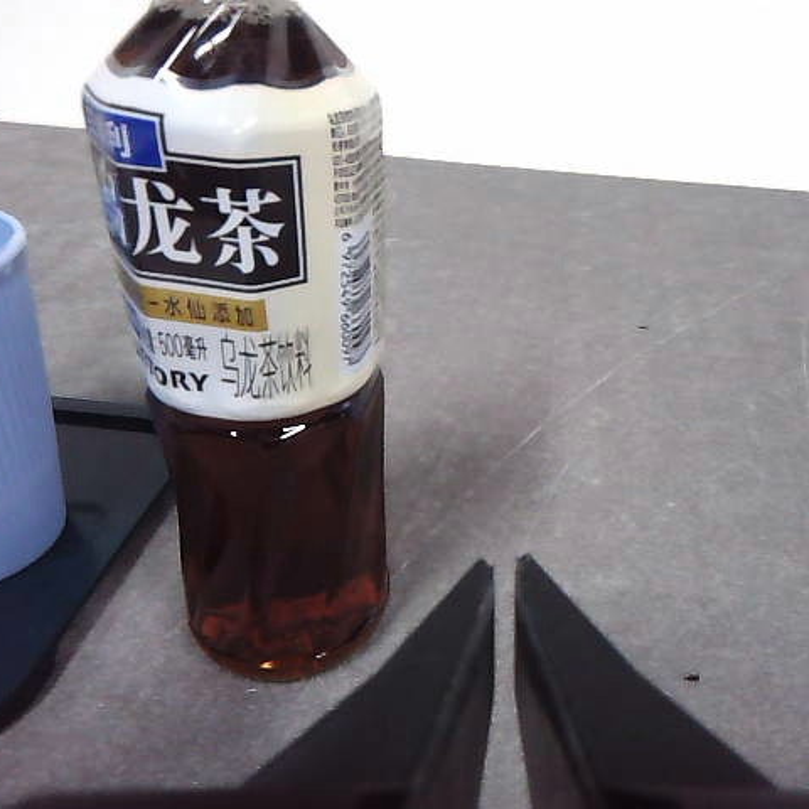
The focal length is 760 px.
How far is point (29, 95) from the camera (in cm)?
66.4
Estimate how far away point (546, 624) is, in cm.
9.7
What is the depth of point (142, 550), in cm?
27.5
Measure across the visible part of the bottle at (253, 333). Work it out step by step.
True span ≈ 5.7 cm
Endpoints: (138, 357), (377, 309)
Apparent span = √((377 − 138)² + (357 − 309)²) = 244 px
